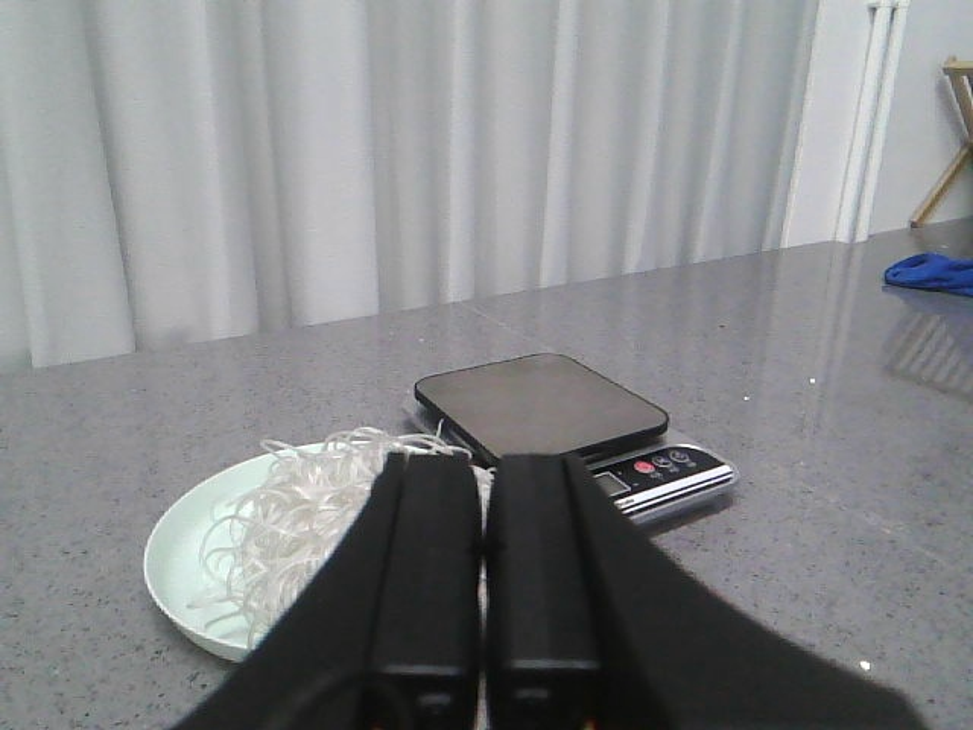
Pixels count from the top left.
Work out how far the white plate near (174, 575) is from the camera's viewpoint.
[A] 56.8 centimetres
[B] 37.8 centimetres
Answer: B
